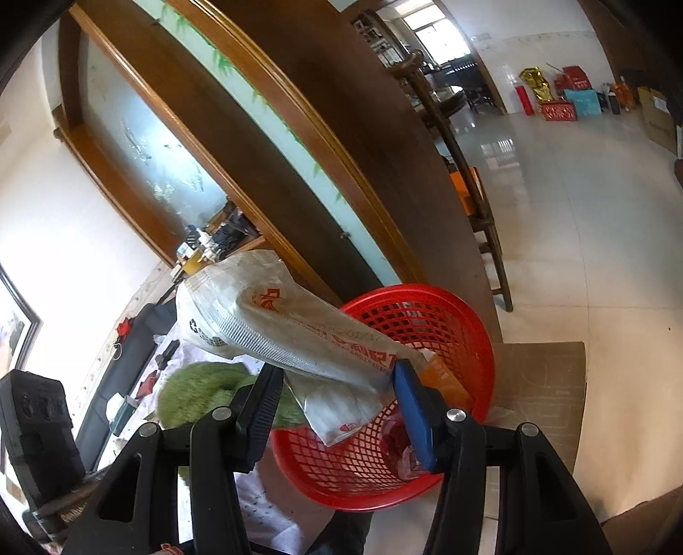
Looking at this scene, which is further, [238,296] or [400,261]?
[400,261]

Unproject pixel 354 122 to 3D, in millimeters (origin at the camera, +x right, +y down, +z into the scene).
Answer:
(22, -229, 292)

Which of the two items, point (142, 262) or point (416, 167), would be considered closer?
point (416, 167)

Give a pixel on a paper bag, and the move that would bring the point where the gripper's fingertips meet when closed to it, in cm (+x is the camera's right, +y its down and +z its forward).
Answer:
(273, 316), offset (-2.5, -2.9, -3.4)

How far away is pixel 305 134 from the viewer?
0.277 metres

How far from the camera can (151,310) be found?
155.0 cm

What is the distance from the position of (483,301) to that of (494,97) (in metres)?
3.595

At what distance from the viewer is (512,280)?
1057 millimetres

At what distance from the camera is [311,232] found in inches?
22.39

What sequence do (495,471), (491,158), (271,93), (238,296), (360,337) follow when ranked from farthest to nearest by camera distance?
(491,158) → (271,93) → (495,471) → (360,337) → (238,296)

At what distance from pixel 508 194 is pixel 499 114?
2302mm

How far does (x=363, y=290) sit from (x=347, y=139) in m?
0.449

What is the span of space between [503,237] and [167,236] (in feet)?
6.549

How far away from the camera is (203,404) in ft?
0.455

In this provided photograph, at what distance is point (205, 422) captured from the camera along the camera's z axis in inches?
2.73

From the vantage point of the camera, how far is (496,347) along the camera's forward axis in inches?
13.02

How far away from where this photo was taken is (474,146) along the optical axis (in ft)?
7.130

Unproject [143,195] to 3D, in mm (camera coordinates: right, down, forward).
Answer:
(-1117, -577, 1125)
